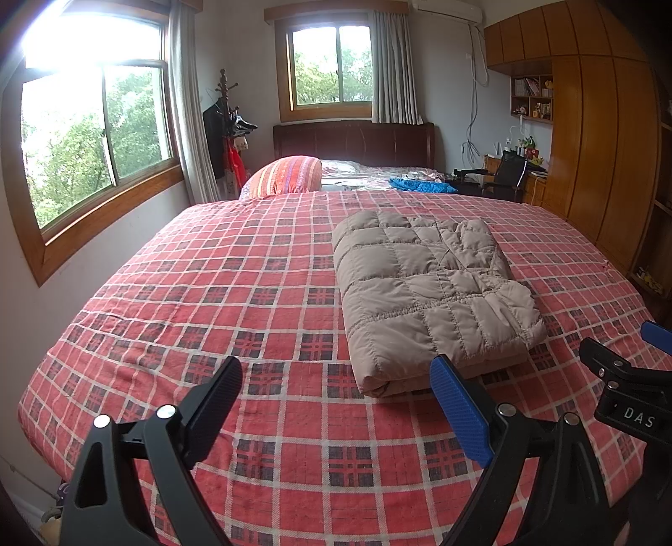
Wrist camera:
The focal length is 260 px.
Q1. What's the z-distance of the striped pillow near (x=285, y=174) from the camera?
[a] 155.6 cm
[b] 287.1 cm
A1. [a]

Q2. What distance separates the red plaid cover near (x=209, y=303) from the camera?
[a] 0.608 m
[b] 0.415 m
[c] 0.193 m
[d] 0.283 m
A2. [b]

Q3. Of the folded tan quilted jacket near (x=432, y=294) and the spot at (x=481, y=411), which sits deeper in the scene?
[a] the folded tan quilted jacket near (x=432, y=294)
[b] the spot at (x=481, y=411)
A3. [a]

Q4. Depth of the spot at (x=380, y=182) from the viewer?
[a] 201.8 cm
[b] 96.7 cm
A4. [a]

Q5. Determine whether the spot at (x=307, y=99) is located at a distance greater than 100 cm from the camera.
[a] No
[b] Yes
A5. [b]

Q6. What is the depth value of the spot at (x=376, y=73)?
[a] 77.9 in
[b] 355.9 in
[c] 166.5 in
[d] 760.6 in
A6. [a]

